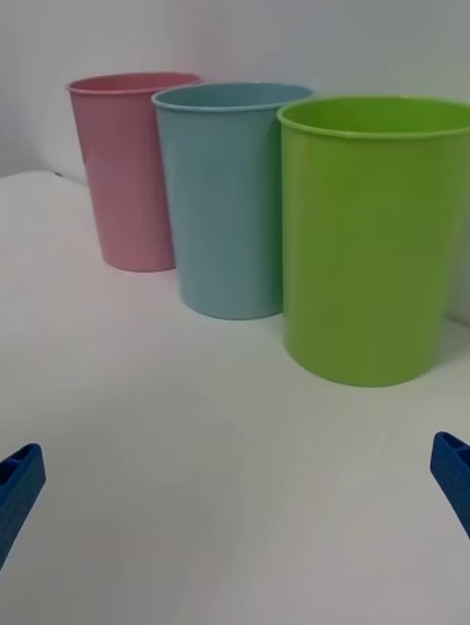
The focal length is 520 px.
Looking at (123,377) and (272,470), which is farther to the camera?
(123,377)

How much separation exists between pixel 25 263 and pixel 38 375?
0.27 meters

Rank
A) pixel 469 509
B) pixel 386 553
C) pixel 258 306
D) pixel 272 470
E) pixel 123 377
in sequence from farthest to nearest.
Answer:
1. pixel 258 306
2. pixel 123 377
3. pixel 272 470
4. pixel 386 553
5. pixel 469 509

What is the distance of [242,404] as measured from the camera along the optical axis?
450 millimetres

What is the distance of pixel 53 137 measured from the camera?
1.01 metres

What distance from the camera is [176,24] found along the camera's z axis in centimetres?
65.9

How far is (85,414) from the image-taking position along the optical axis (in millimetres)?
444

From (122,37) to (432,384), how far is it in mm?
640

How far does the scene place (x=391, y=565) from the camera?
318mm

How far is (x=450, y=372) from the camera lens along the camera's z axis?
18.77 inches

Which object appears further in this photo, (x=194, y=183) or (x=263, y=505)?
(x=194, y=183)

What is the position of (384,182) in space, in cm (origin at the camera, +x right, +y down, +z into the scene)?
(10.5, -9.1, 36.2)

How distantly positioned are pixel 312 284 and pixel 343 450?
137 mm

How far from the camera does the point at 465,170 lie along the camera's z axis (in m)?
0.38

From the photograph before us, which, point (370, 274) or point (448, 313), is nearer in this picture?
point (370, 274)

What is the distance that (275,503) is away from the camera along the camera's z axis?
360 millimetres

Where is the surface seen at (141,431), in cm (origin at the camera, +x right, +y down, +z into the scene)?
(-7.6, 9.8, 42.5)

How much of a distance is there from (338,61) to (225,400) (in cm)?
36.0

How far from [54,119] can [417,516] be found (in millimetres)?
934

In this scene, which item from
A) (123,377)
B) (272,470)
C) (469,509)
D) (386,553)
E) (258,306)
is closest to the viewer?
(469,509)

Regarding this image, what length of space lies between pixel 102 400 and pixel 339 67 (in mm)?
403

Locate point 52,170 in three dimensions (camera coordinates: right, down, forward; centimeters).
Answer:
(-38.0, -29.5, 107.3)

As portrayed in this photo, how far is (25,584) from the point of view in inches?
12.37
